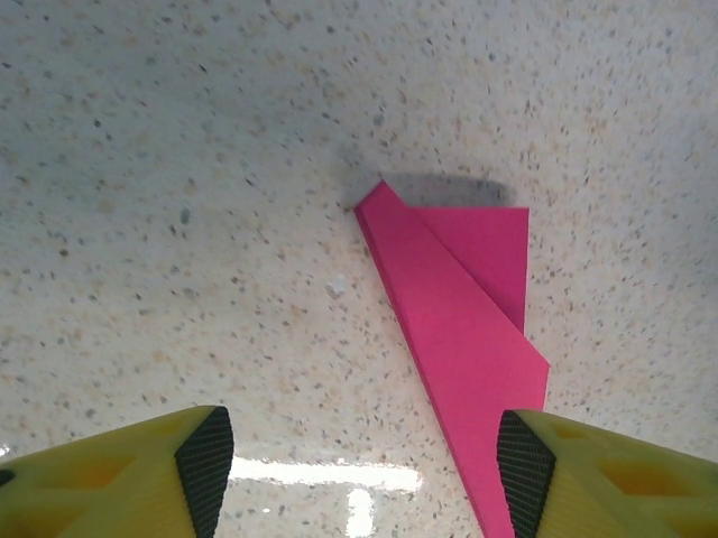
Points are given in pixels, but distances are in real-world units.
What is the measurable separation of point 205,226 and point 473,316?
0.368 feet

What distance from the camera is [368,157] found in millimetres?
180

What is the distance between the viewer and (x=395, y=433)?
0.19 m

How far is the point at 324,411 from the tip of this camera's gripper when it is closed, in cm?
9.4

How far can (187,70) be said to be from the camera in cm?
15.6

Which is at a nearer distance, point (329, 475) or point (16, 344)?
point (16, 344)

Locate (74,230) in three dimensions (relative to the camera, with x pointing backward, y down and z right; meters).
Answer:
(-0.148, -0.013, -0.098)

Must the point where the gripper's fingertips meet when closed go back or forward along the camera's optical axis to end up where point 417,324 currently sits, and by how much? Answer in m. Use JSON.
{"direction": "forward", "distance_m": 0.089}

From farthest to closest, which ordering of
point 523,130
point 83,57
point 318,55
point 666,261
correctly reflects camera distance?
point 666,261 → point 523,130 → point 318,55 → point 83,57

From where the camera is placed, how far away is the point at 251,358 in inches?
6.73

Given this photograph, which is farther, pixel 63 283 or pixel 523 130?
pixel 523 130

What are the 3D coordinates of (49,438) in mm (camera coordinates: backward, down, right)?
(-151, 60, -108)

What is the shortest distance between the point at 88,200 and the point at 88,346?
5.1 cm

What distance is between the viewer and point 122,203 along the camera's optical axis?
0.15 meters

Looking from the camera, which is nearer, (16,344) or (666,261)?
(16,344)

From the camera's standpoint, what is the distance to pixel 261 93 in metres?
0.16

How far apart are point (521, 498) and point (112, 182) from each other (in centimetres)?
15.5

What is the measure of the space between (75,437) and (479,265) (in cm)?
16.6

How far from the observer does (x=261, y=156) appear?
6.54 inches

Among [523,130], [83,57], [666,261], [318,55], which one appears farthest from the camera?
[666,261]

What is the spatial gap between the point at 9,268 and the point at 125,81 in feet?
0.24

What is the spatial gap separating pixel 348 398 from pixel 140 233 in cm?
10.4

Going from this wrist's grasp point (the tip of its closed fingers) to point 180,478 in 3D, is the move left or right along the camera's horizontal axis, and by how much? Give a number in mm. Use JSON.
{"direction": "left", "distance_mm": 32}

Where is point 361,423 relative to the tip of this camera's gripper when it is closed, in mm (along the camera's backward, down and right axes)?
(-95, 32, 0)

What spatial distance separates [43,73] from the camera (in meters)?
0.14

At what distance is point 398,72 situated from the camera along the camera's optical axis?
0.18m

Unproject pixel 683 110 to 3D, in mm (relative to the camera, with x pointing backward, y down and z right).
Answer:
(-233, -85, 175)
